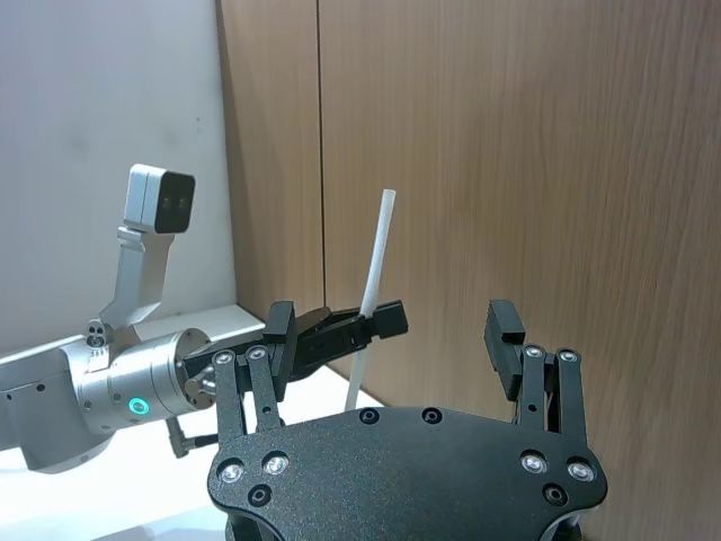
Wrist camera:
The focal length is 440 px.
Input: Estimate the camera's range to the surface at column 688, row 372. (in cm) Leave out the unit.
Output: 28.8
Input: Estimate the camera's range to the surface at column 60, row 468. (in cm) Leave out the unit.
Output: 31.2
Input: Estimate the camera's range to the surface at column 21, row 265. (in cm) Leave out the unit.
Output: 71.1
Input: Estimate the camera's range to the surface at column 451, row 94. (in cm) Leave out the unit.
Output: 42.0
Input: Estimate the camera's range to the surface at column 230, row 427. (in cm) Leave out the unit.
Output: 13.0
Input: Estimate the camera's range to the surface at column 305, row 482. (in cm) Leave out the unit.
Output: 10.6
